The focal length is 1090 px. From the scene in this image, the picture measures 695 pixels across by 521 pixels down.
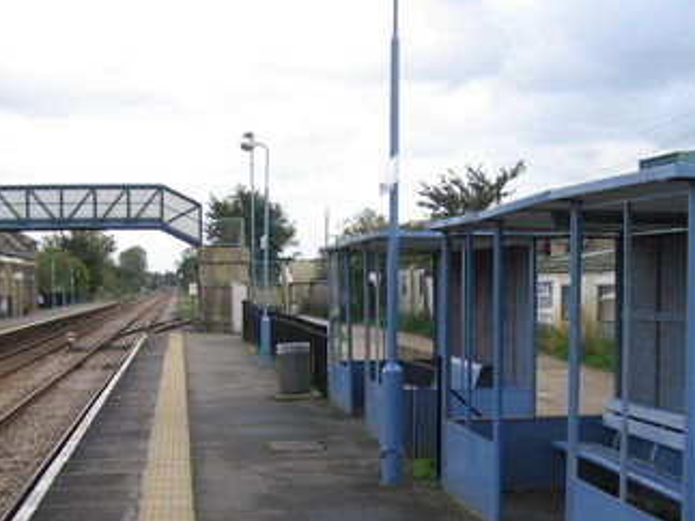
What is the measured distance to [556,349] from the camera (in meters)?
28.7

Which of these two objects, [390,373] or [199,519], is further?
[390,373]

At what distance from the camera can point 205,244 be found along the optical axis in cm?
4922

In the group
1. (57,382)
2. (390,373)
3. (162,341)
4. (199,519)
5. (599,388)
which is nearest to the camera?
(199,519)

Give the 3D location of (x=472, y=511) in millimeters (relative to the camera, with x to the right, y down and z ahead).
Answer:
(1105, 2218, 9505)

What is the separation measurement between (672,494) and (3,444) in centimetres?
1141

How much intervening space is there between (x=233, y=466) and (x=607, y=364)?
14585 millimetres

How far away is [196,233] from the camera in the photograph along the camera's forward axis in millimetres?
46467

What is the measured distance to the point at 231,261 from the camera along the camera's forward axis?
52169 mm

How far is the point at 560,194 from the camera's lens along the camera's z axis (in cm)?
684

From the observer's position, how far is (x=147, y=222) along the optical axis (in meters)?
45.0

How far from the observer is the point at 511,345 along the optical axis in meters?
13.2

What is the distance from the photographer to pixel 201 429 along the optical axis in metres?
15.7

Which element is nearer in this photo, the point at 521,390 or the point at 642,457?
the point at 642,457

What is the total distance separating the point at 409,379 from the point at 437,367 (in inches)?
99.3

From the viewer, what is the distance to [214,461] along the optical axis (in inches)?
499

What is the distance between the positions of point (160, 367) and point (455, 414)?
58.2ft

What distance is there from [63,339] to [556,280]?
23.2 meters

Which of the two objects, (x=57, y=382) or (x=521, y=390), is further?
(x=57, y=382)

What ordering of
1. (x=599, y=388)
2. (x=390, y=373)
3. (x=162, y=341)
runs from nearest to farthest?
(x=390, y=373) < (x=599, y=388) < (x=162, y=341)

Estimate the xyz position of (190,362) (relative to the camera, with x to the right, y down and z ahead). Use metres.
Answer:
(-4.41, 2.89, 30.81)

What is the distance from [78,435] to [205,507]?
572 centimetres

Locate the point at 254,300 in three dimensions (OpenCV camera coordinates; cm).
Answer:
(-424, 186, 5055)
